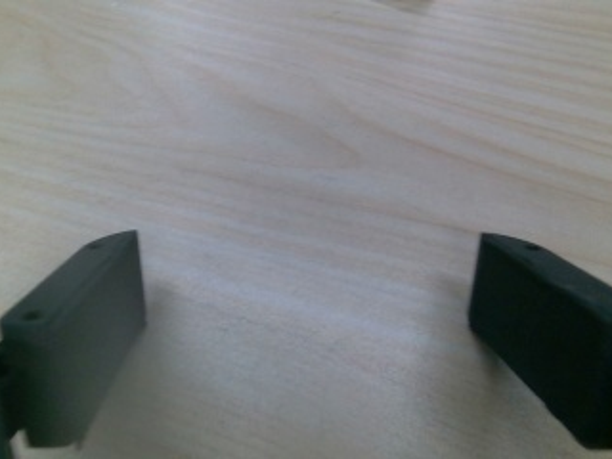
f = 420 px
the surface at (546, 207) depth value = 12.9 centimetres
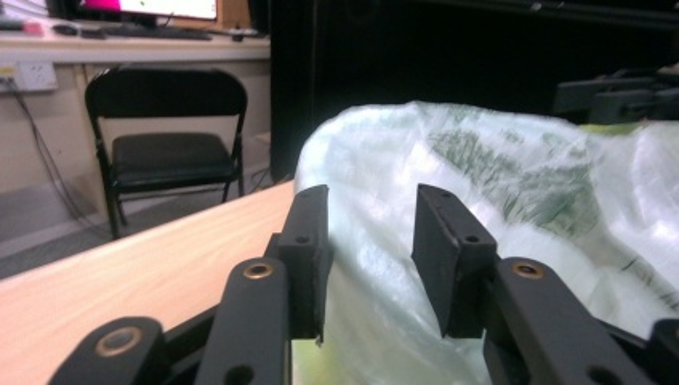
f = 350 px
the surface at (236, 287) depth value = 6.2 centimetres
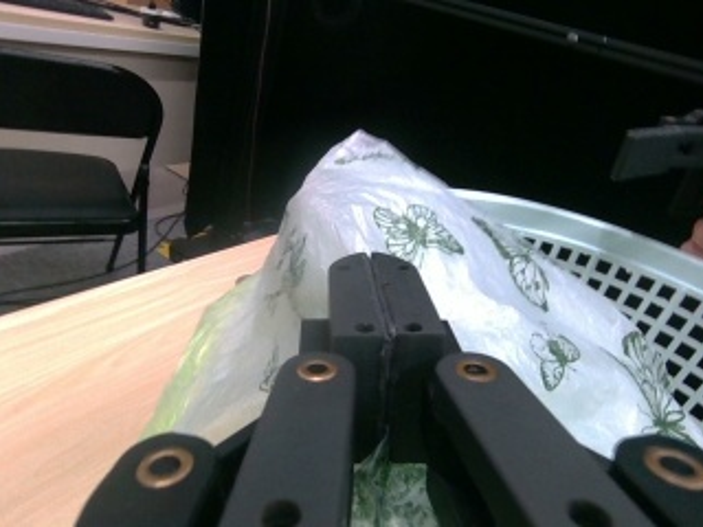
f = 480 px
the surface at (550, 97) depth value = 120.6 centimetres
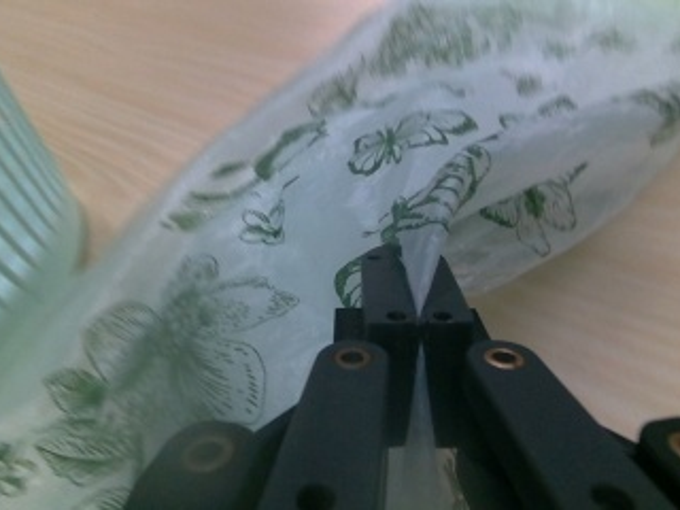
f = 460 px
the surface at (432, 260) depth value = 10.1 centimetres
